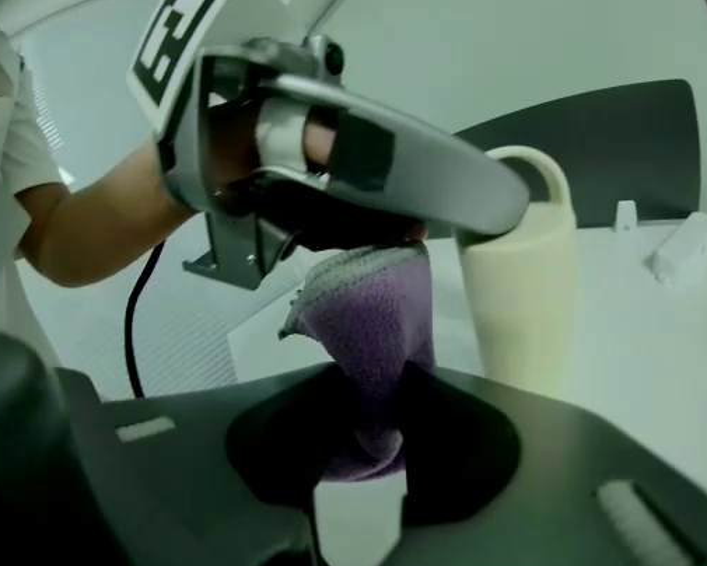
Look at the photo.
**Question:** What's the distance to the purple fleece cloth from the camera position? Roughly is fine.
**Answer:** About 7 cm

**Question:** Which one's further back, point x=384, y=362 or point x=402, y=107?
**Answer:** Point x=402, y=107

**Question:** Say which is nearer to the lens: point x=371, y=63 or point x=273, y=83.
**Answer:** Point x=273, y=83

